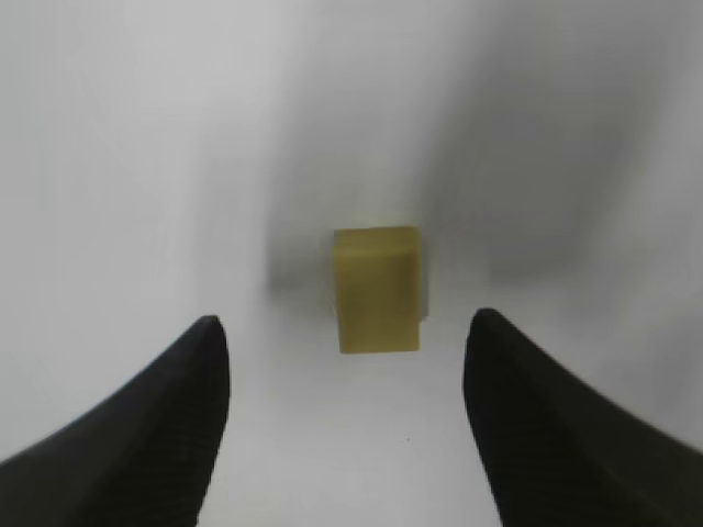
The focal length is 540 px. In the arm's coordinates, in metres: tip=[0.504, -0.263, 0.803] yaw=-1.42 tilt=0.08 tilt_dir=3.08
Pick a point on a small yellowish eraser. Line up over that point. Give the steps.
Small yellowish eraser: at (377, 260)
Where the gripper would land: (348, 318)
Offset right in the image ~ 0.007 m
Offset up in the image ~ 0.017 m
Image right, in the arm's axes = (cos(yaw), sin(yaw)) = (cos(-1.42), sin(-1.42)) = (0.150, -0.989)
Image up, in the arm's axes = (-sin(yaw), cos(yaw)) = (0.989, 0.150)
Move = offset right * image right + offset up * image up = 0.007 * (0.150, -0.989) + 0.017 * (0.989, 0.150) = (0.018, -0.004) m
Goal = tip + move = (0.504, -0.263) + (0.018, -0.004) = (0.522, -0.267) m
Length of the move = sqrt(0.018**2 + (-0.004)**2) = 0.018 m
Lined up before moving (within 0.02 m)? 0.018 < 0.02, so yes
